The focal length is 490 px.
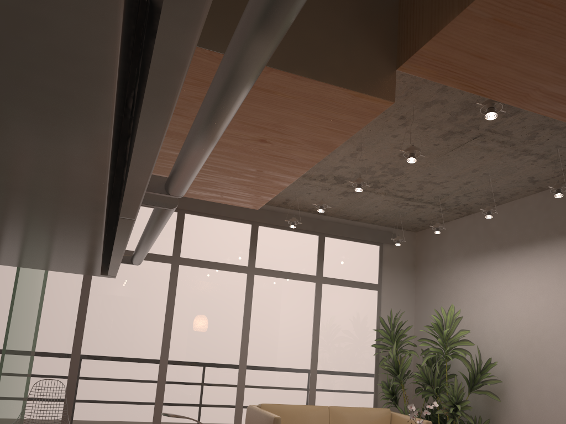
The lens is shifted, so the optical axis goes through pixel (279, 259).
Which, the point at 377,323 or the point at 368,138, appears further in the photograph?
the point at 377,323

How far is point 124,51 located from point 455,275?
22.5ft

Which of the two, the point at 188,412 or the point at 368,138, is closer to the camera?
the point at 368,138

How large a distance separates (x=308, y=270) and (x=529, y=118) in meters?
3.63

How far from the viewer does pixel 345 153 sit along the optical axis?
193 inches

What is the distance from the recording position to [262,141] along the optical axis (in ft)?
9.57

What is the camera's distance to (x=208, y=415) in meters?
6.14

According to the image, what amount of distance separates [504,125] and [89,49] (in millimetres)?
4458

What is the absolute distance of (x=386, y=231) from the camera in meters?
7.49

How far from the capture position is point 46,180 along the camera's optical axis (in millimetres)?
434

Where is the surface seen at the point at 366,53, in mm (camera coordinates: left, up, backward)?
(-420, 991, -2343)

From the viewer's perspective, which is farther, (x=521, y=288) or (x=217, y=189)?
(x=521, y=288)

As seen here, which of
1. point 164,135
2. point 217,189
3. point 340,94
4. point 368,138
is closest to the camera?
point 164,135

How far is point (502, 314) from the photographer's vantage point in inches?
229

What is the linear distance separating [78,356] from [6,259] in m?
5.24

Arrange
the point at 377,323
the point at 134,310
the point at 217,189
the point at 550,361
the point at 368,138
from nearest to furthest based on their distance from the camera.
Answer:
the point at 217,189, the point at 368,138, the point at 550,361, the point at 134,310, the point at 377,323

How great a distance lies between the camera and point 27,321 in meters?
2.94

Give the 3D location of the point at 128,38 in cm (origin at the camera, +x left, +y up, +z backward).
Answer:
(12, 18, -39)

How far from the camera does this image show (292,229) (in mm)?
6925

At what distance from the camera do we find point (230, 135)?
287 cm

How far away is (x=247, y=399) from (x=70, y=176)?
6229 millimetres

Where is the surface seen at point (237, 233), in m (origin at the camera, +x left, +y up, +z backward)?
(0.57, 0.36, -6.63)

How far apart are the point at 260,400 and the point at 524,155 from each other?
166 inches
